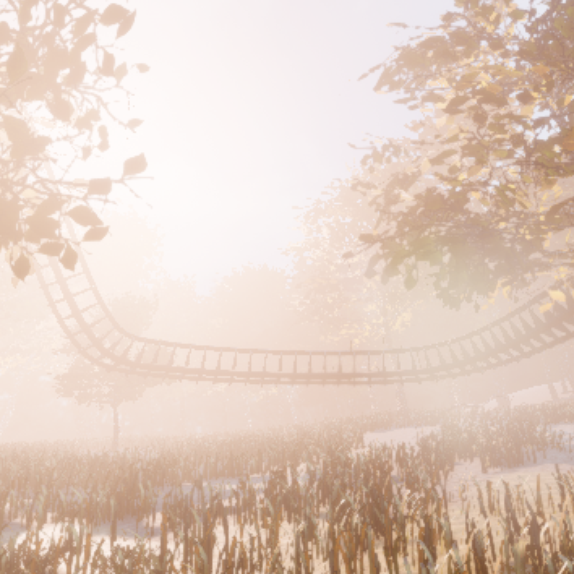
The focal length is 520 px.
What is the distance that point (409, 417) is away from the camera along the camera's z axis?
45.4 meters

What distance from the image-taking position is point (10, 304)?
42766 millimetres

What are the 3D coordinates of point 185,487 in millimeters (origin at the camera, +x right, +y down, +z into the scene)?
(-4027, 8096, 22322)

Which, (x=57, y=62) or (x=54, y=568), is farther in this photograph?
(x=54, y=568)

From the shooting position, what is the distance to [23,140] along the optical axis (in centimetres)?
769

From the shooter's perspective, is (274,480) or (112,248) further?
(112,248)

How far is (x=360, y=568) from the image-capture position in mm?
10299

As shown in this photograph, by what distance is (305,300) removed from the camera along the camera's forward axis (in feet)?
174

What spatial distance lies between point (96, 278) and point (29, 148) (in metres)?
56.3

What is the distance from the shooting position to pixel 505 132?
47.4 ft

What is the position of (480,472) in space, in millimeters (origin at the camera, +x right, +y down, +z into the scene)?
(7494, 7007, 19834)

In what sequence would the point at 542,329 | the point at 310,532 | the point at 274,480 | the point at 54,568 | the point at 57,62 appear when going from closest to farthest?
1. the point at 57,62
2. the point at 54,568
3. the point at 310,532
4. the point at 274,480
5. the point at 542,329

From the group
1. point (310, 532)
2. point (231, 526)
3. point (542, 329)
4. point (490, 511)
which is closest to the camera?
point (310, 532)

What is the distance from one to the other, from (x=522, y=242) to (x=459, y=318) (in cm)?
4658

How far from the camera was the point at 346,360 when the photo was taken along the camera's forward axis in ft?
252

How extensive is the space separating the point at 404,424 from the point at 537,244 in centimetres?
3479

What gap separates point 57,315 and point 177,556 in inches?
683

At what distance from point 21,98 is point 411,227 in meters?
12.3

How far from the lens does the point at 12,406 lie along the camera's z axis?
83310mm

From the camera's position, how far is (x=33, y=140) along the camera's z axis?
24.2 feet

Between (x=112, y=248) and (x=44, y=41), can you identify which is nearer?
(x=44, y=41)

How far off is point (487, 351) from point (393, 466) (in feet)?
25.8

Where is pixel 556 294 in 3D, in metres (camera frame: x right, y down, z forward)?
(9.49, 0.20, 17.48)
